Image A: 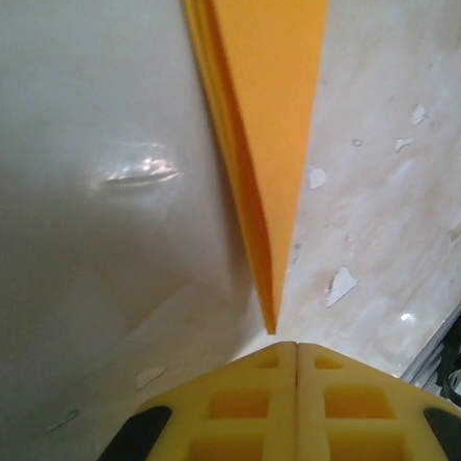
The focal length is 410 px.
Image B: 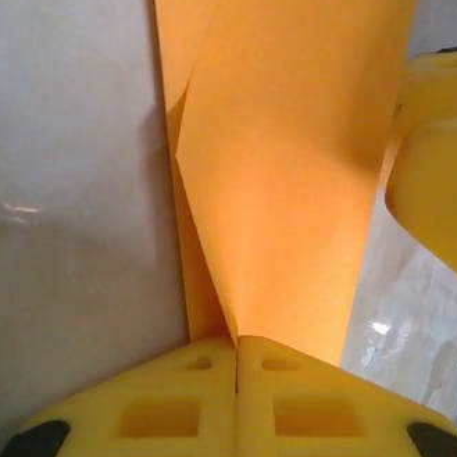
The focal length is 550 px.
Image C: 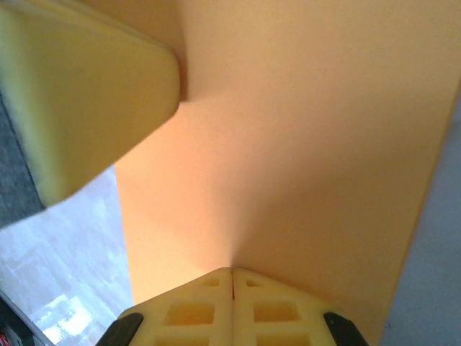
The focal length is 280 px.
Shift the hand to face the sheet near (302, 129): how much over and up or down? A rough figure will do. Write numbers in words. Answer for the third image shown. one inch to the right, then two inches up
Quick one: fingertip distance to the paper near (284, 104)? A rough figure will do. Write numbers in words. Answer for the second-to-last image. two inches
